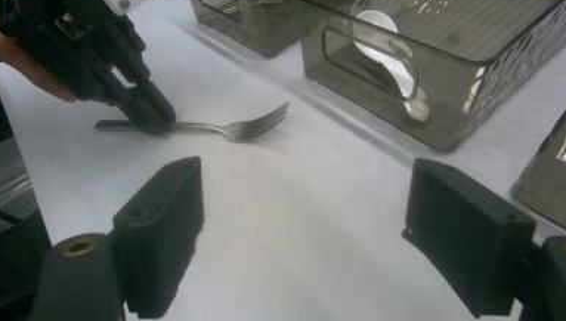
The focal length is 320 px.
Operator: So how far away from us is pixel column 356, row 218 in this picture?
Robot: About 206 mm from the camera.
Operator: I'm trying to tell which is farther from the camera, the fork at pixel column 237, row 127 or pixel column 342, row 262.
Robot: The fork at pixel column 237, row 127 is the more distant one.
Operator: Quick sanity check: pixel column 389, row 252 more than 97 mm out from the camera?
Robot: Yes
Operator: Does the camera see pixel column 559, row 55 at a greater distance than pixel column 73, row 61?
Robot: Yes
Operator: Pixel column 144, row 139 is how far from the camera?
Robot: Its depth is about 278 mm.
